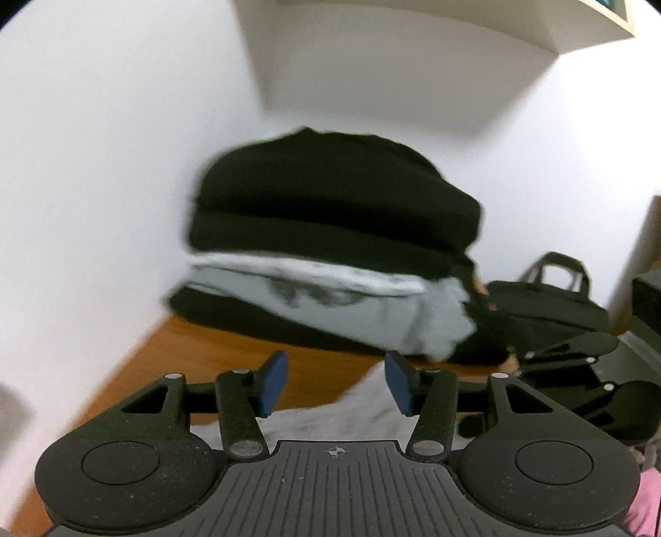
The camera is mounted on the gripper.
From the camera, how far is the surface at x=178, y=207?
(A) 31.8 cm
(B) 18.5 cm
A
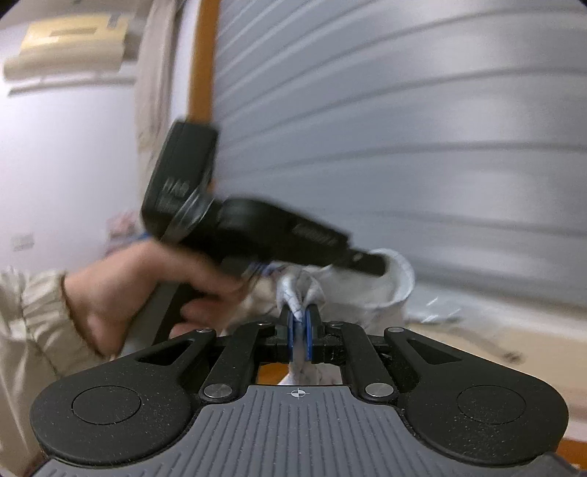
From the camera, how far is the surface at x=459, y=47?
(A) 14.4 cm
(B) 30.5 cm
B
